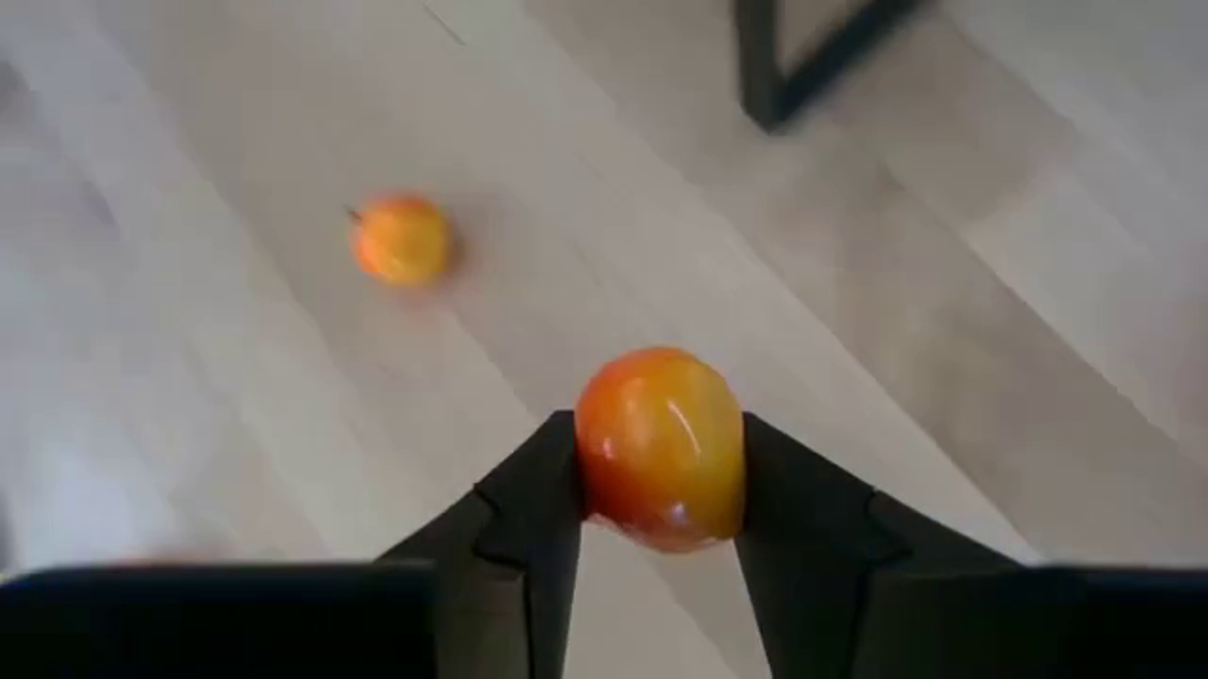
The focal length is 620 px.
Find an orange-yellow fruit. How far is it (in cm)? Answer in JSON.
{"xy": [655, 412], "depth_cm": 8.8}
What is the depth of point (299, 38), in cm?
25.2
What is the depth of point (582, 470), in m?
0.09
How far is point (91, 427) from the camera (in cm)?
25.7
